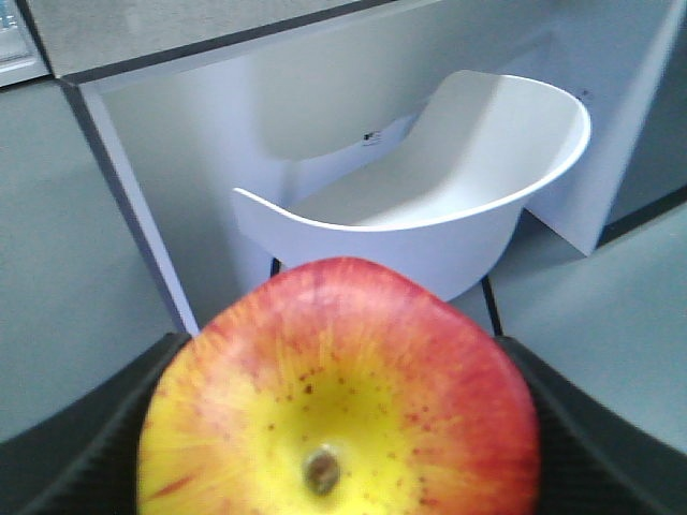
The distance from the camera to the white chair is 1.132 m.
